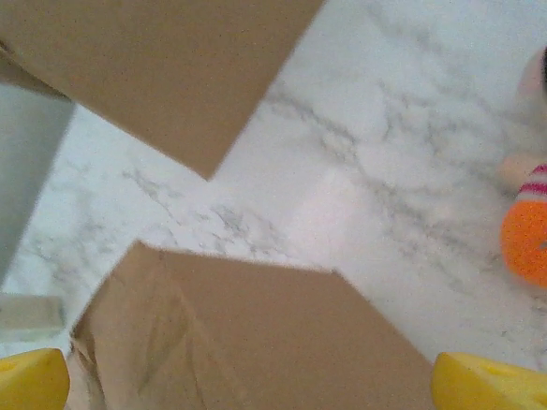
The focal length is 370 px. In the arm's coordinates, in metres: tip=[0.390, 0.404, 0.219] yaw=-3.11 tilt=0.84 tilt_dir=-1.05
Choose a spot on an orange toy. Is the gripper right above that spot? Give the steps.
Orange toy: at (524, 222)
Spot straight below the gripper: (382, 349)
Error right in the picture ~ 0.088 m
Error up in the picture ~ 0.068 m
Picture right, in the arm's axes = (cos(yaw), sin(yaw)) = (cos(-3.11), sin(-3.11)) = (-1.000, -0.032)
Picture up, in the arm's axes = (-sin(yaw), cos(yaw)) = (0.032, -1.000)
Move = error right * picture right + error up * picture up = 0.088 * (-1.000, -0.032) + 0.068 * (0.032, -1.000) = (-0.086, -0.071) m
New position = tip + move = (0.390, 0.404) + (-0.086, -0.071) = (0.304, 0.333) m
Length of the move = sqrt((-0.086)**2 + (-0.071)**2) = 0.112 m
Lined up (within 0.02 m)? 0.112 >= 0.02, so no
